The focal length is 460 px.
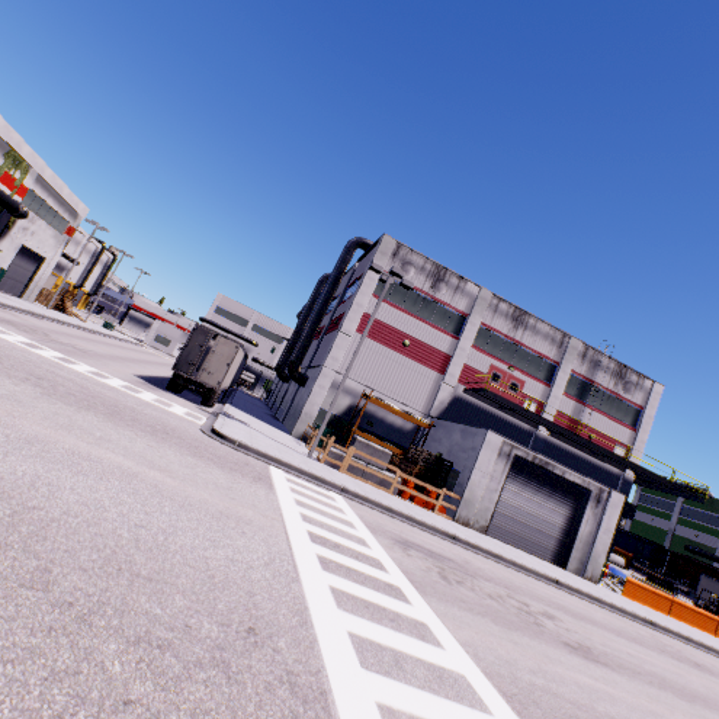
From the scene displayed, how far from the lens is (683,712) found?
33.4ft

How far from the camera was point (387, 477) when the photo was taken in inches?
899

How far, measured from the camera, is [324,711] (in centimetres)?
455

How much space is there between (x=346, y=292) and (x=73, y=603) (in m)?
35.6

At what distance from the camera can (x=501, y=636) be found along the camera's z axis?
31.1 ft

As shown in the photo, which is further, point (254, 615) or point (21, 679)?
point (254, 615)

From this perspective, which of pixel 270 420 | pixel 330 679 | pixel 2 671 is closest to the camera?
pixel 2 671

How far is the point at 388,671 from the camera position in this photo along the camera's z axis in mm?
5894

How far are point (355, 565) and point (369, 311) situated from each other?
23.1 m

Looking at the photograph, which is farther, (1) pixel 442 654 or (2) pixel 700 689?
(2) pixel 700 689

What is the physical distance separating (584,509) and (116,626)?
86.1 ft

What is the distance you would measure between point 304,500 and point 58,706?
34.3 ft

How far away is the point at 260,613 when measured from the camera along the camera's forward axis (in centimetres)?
581

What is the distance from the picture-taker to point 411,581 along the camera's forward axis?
10367mm

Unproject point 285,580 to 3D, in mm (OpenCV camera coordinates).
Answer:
(-1110, 3293, 7178)

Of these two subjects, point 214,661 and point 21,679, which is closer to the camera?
point 21,679

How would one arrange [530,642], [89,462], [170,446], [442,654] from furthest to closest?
[170,446] > [530,642] > [89,462] > [442,654]

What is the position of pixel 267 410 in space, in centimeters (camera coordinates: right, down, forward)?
(-937, 512, 4795)

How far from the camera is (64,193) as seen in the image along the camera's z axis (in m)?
41.2

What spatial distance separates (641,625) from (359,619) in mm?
19015

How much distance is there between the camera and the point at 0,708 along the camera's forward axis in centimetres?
303

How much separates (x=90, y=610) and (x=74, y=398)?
395 inches

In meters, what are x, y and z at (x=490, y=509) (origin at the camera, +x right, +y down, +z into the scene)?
(6.67, 7.57, 24.32)
